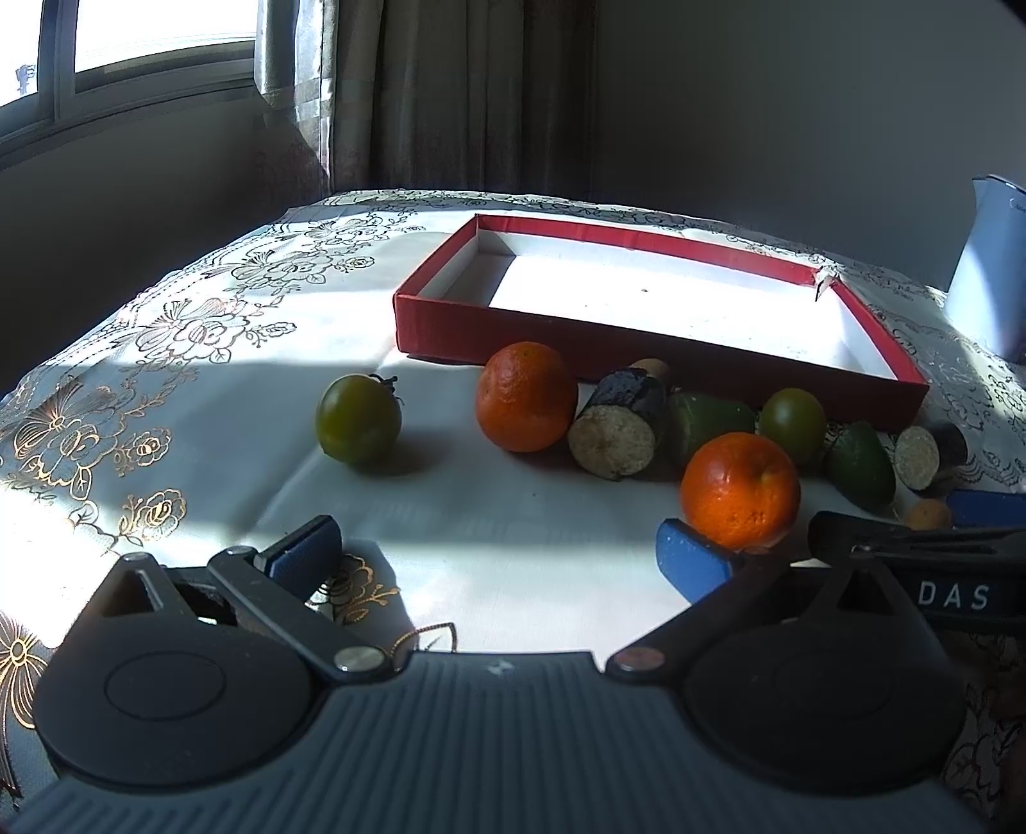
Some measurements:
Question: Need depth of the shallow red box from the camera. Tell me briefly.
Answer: Roughly 323 mm.

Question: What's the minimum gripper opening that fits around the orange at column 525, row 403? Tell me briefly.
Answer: The orange at column 525, row 403: about 38 mm.

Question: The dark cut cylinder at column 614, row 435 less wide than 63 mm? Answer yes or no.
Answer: yes

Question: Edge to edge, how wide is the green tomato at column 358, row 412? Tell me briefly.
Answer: It's about 33 mm across.

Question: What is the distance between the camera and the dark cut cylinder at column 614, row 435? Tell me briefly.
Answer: About 173 mm.

